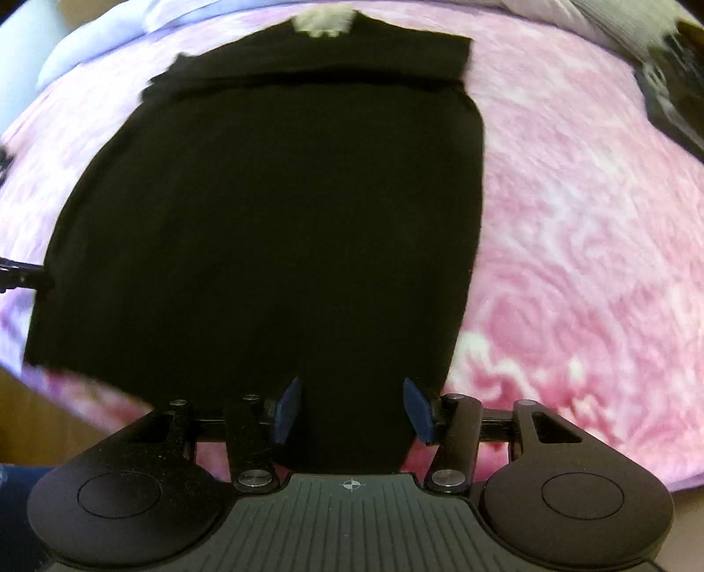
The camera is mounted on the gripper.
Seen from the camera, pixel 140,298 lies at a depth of 6.3 in.
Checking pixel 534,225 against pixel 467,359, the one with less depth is pixel 467,359.
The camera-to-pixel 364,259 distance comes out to 6.3 in.
